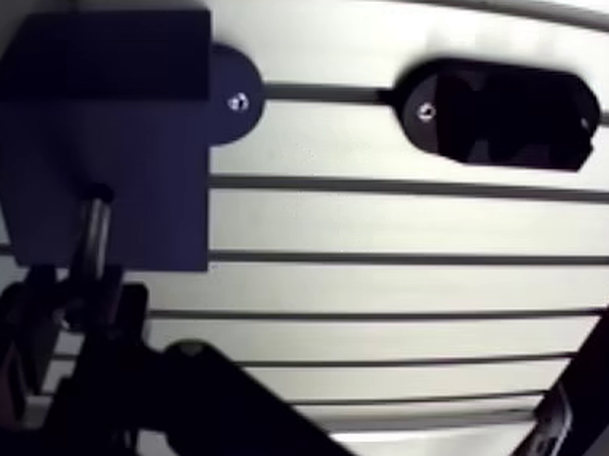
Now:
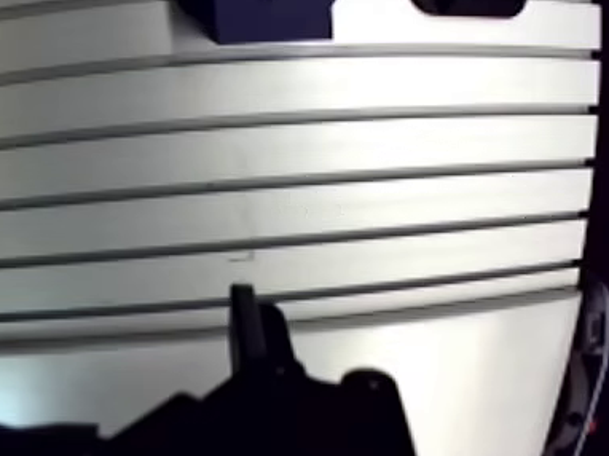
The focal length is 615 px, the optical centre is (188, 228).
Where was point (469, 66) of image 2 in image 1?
[468, 210]
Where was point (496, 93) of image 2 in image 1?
[499, 242]
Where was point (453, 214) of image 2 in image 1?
[395, 354]
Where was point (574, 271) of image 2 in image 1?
[536, 398]
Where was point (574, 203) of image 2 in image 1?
[564, 346]
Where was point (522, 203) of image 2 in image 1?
[492, 346]
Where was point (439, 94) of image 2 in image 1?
[409, 241]
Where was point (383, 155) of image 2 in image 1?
[308, 300]
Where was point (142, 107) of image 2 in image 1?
out of view
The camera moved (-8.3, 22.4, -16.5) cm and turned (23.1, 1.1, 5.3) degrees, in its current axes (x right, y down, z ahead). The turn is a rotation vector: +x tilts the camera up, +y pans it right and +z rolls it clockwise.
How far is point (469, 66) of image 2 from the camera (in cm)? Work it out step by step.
Match in image 1: (468, 210)
Lens distortion: too large to triangulate
Depth ≈ 44.2 cm
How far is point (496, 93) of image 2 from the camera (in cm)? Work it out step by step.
Match in image 1: (499, 242)
Lens distortion: too large to triangulate
Depth ≈ 44.9 cm
